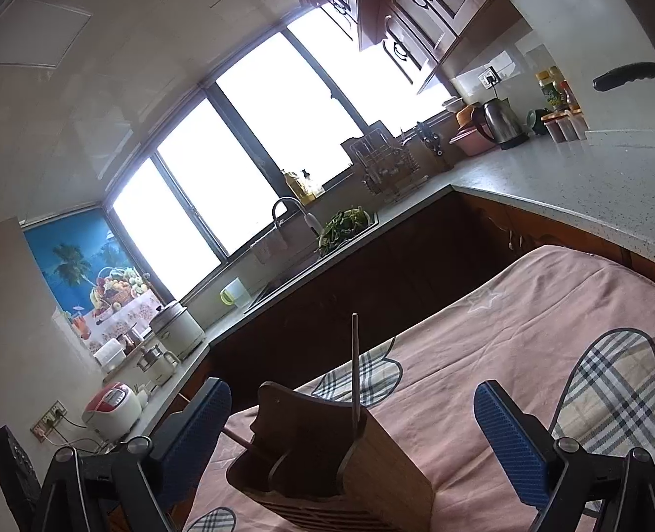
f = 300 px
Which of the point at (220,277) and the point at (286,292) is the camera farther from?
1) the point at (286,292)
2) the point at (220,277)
2
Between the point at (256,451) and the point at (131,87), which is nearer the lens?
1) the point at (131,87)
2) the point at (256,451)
2
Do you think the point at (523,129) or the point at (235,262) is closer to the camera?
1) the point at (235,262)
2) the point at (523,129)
2
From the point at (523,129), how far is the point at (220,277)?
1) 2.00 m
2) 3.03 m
1
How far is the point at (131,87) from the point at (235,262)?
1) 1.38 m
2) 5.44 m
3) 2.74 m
1
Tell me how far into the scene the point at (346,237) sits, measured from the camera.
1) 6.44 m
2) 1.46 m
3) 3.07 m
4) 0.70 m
2
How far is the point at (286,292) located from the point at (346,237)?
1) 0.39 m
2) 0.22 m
1
